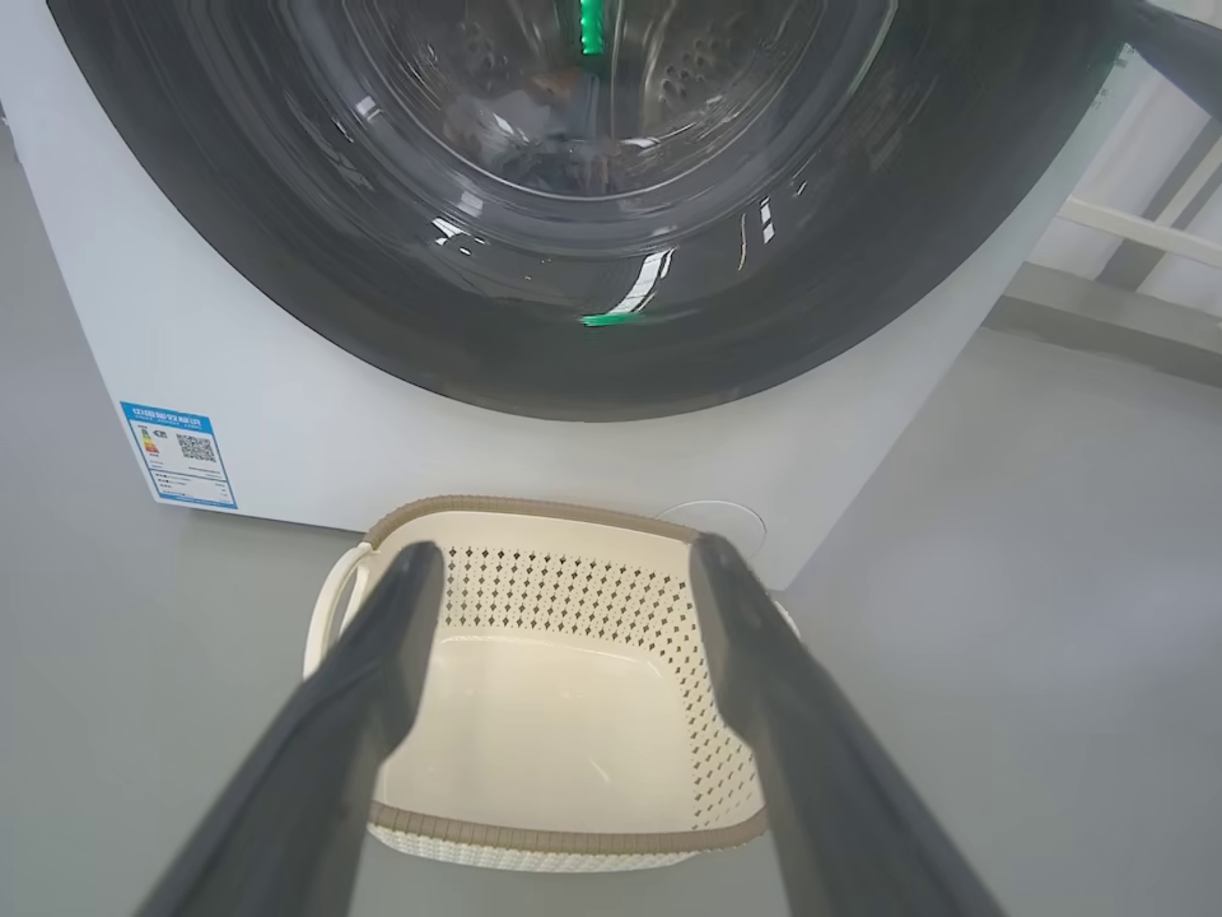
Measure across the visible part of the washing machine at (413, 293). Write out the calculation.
Actual size ~ 57.3 cm
Endpoints: (70, 293), (998, 293)
Size in pixels = 998 - 70 = 928 px
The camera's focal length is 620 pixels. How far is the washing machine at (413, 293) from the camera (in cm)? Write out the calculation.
Depth = focal length * actual size / size in pixels = 620 * 57.3 / 928 = 38.3 cm
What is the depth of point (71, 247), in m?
0.35
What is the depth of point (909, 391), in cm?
42.1
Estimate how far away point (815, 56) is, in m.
0.29
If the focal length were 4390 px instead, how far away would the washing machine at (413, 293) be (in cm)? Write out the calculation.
Depth = focal length * actual size / size in pixels = 4390 * 57.3 / 928 = 271.1 cm
